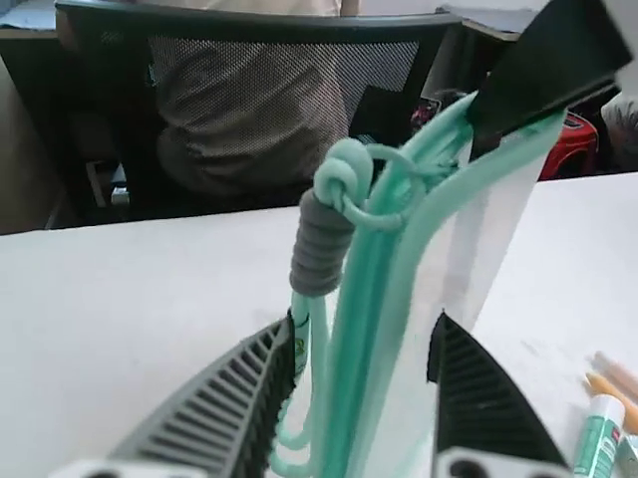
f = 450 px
What distance is the spot at pixel 251,120 from the camera at, in inches? Format: JSON

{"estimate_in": 29.1}

What's the camera depth reading for the spot at pixel 277,289, in inches? Format: JSON

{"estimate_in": 15.2}

When you look at this picture and think about how far things are from the camera, which would you say is nearer, the spot at pixel 215,20 or the spot at pixel 585,262? Format: JSON

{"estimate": "spot at pixel 585,262"}

How far is the spot at pixel 606,182 from me, looking through this camera, in inches? Format: JSON

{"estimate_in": 23.3}

Where along the depth axis is the spot at pixel 283,372, counting from the camera, in inches? Format: JSON

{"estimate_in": 4.7}

Tell me the distance between the camera and the spot at pixel 113,118. (in inches) Format: JSON

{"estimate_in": 26.9}

